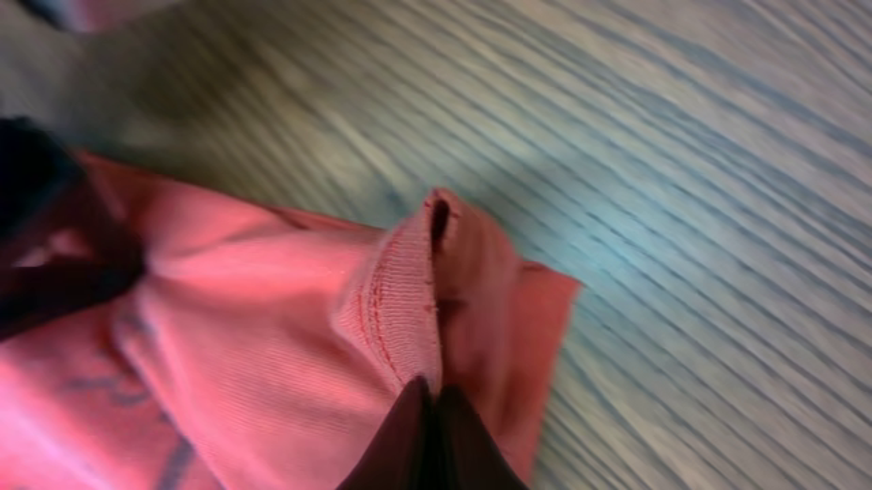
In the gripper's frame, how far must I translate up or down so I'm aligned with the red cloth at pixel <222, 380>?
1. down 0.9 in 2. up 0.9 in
1
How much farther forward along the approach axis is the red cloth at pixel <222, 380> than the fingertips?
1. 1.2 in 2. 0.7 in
1
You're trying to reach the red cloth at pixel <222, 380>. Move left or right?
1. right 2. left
2
